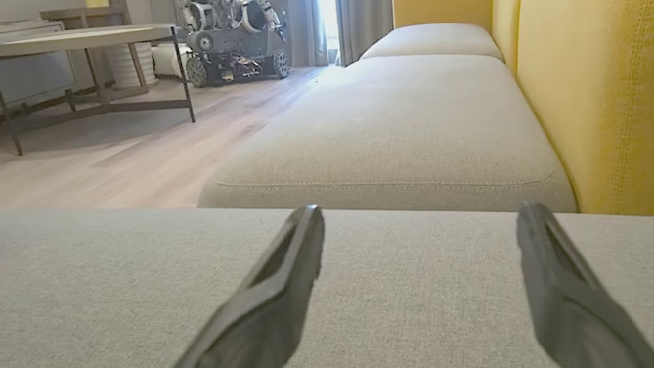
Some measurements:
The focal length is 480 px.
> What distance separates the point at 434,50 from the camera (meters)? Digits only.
1.783
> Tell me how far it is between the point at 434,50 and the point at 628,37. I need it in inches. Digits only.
52.5
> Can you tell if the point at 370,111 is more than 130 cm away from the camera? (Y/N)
N
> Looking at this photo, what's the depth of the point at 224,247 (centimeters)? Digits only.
44.8
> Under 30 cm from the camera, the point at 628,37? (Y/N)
N
